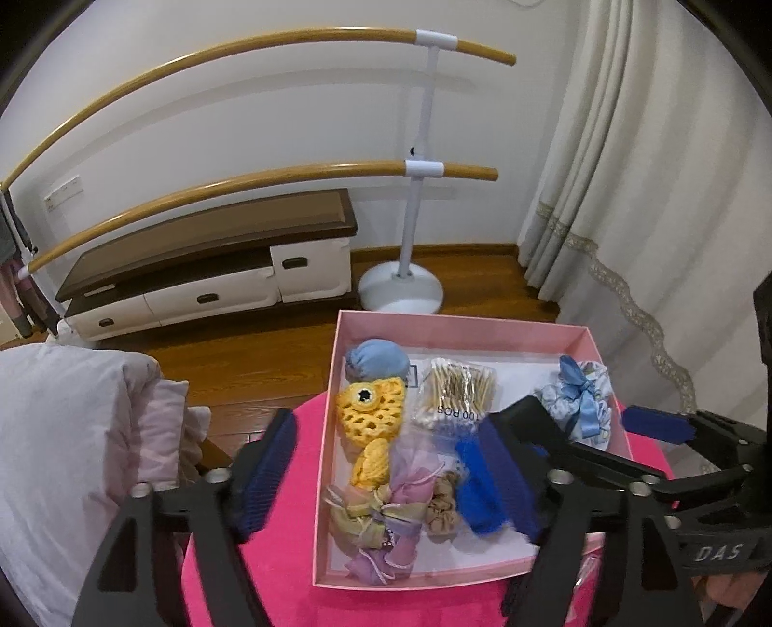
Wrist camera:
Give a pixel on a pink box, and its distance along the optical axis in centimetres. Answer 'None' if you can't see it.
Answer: column 491, row 328, 30.1 centimeters
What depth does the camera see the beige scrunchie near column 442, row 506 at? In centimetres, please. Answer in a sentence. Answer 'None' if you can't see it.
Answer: The depth is 21.4 centimeters.
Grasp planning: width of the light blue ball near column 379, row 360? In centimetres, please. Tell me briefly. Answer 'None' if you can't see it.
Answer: Around 3.7 centimeters across.
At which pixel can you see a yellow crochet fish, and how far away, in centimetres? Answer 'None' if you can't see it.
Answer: column 371, row 414, 24.7 centimeters
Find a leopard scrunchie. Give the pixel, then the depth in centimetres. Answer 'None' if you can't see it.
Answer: None
